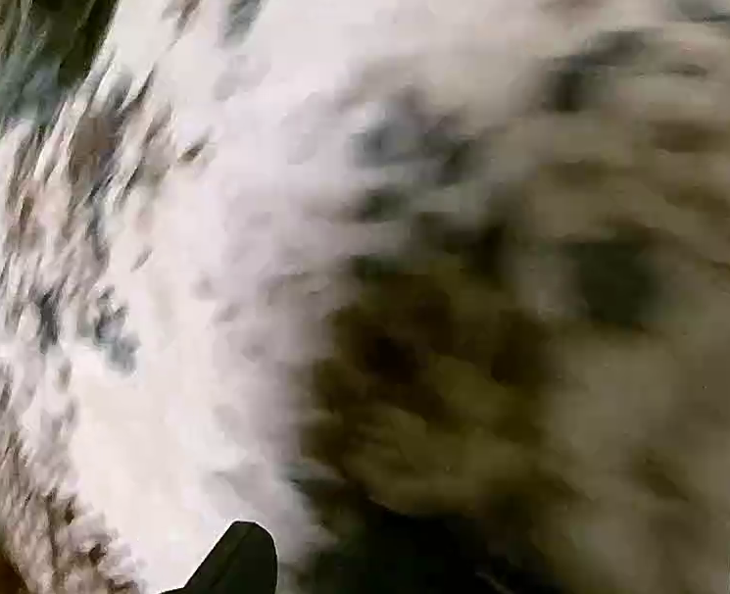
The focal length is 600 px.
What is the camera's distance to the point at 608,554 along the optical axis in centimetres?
15.1

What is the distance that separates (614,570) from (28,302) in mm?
410

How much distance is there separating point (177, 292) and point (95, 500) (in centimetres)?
15.8

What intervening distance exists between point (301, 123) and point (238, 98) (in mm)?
45

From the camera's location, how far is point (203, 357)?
0.260m

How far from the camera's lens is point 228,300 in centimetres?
25.0

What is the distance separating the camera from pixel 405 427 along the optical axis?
194mm

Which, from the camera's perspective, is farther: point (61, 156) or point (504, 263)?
point (61, 156)

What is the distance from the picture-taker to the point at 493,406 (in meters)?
0.175

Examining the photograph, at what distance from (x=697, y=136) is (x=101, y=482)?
0.346m

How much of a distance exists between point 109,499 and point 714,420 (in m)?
0.320

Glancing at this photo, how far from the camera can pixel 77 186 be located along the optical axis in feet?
1.131

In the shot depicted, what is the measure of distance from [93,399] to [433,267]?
0.240 meters

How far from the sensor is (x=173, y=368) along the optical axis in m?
0.273

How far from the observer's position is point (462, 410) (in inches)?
7.16

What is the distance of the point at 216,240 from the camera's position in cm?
25.8

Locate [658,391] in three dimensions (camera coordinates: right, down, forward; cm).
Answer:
(7.8, 2.5, 14.5)

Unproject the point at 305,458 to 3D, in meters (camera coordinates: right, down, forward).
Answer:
(-0.024, 0.060, 0.222)

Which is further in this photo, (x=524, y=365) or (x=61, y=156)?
(x=61, y=156)

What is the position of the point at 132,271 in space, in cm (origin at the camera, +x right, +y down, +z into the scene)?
(-12.4, -1.6, 30.0)
